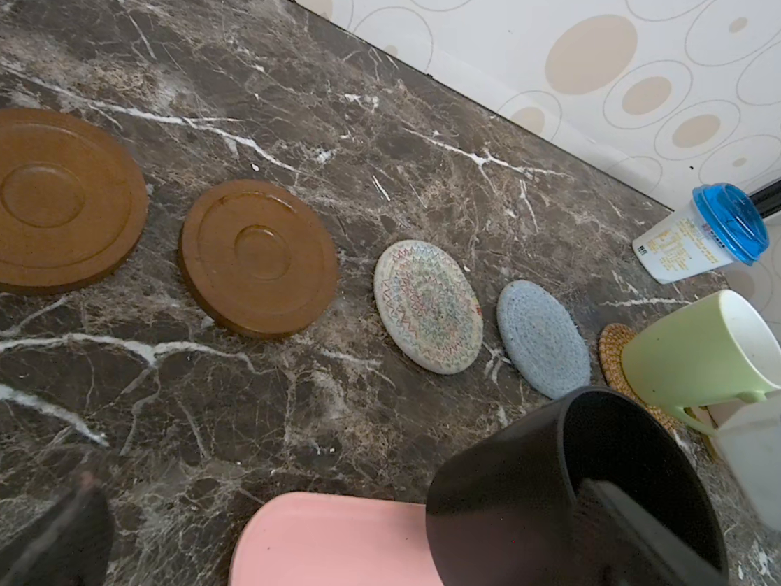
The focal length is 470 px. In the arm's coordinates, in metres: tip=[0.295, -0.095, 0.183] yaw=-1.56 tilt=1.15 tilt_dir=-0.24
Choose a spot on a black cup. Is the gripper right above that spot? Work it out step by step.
Black cup: at (500, 492)
Where the gripper would land: (160, 563)
Error right in the image ≈ 0.112 m
Error up in the image ≈ 0.021 m
Image right, in the arm's axes = (cos(yaw), sin(yaw)) = (cos(-1.56), sin(-1.56)) = (0.011, -1.000)
Image up, in the arm's axes = (-sin(yaw), cos(yaw)) = (1.000, 0.011)
Move = error right × image right + error up × image up = 0.112 × (0.011, -1.000) + 0.021 × (1.000, 0.011) = (0.022, -0.112) m
Goal = tip + move = (0.295, -0.095) + (0.022, -0.112) = (0.317, -0.207) m
Distance to move = √(0.022² + (-0.112)²) = 0.114 m
Lined up (within 0.02 m)? 0.114 ≥ 0.02, so no
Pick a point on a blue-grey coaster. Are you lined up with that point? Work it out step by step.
Blue-grey coaster: at (542, 340)
Where the gripper would land: (160, 563)
Error right in the image ≈ 0.296 m
Error up in the image ≈ 0.166 m
Image right, in the arm's axes = (cos(yaw), sin(yaw)) = (cos(-1.56), sin(-1.56)) = (0.011, -1.000)
Image up, in the arm's axes = (-sin(yaw), cos(yaw)) = (1.000, 0.011)
Move = error right × image right + error up × image up = 0.296 × (0.011, -1.000) + 0.166 × (1.000, 0.011) = (0.169, -0.294) m
Goal = tip + move = (0.295, -0.095) + (0.169, -0.294) = (0.464, -0.389) m
Distance to move = √(0.169² + (-0.294)²) = 0.339 m
Lined up (within 0.02 m)? 0.339 ≥ 0.02, so no
